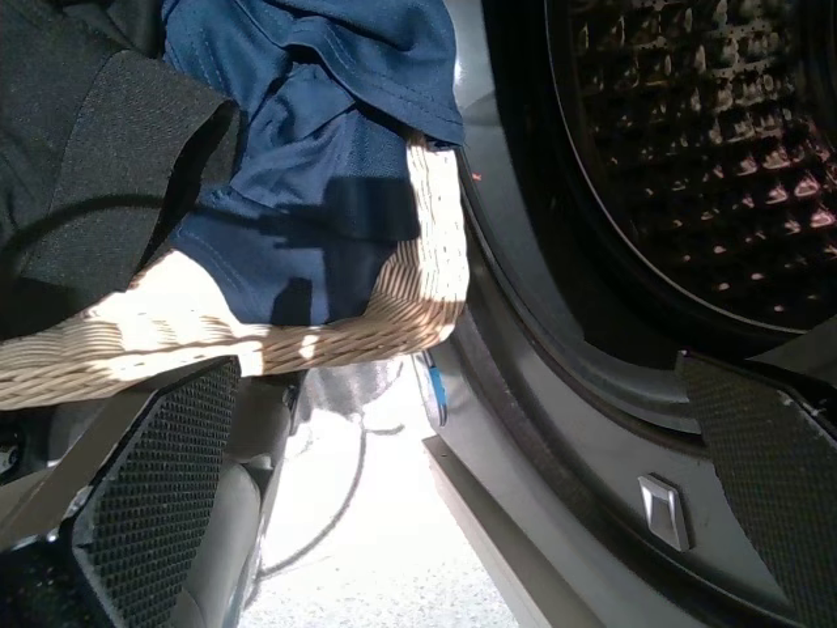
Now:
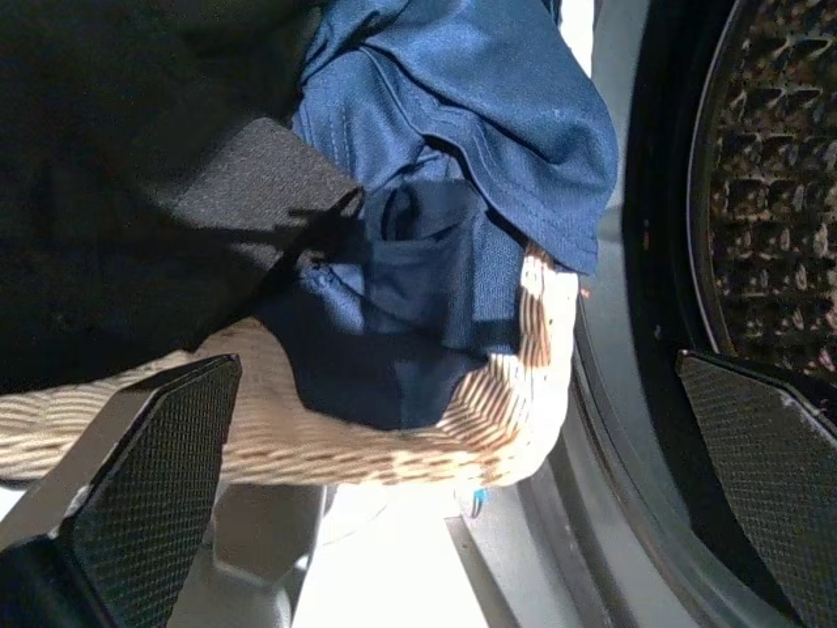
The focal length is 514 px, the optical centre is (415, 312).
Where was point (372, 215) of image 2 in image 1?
[256, 129]
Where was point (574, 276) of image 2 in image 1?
[451, 152]
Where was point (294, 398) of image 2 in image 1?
[228, 314]
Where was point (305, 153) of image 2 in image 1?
[169, 75]
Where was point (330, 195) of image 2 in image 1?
[201, 109]
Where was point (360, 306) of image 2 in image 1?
[263, 214]
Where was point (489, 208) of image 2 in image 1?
[356, 100]
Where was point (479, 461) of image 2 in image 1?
[401, 330]
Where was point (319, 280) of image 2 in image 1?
[218, 194]
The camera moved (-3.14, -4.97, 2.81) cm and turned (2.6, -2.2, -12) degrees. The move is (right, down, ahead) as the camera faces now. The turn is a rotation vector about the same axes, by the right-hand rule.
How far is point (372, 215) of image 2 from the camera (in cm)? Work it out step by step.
Match in image 1: (256, 129)
Lens distortion: small
With the camera's turn undone = (256, 129) rotated by (-2.6, 2.2, 12) degrees = (317, 130)
Disparity in y = 130 - 215 = -85 px
Pixels from centre = 130 - 312 = -182 px
Depth = (focal length * move down - pixels from centre * move ahead) / disparity = (514 * (-4.97) - (-182) * 2.81) / (-85) = (-2554.58 - (-511.42)) / (-85) = -2043.16 / (-85) = 24.0 cm
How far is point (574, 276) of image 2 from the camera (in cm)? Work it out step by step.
Match in image 1: (451, 152)
Lens distortion: small
With the camera's turn undone = (451, 152) rotated by (-2.6, 2.2, 12) degrees = (500, 189)
Disparity in y = 189 - 276 = -87 px
Pixels from centre = 189 - 312 = -123 px
Depth = (focal length * move down - pixels from centre * move ahead) / disparity = (514 * (-4.97) - (-123) * 2.81) / (-87) = (-2554.58 - (-345.63)) / (-87) = -2208.95 / (-87) = 25.4 cm
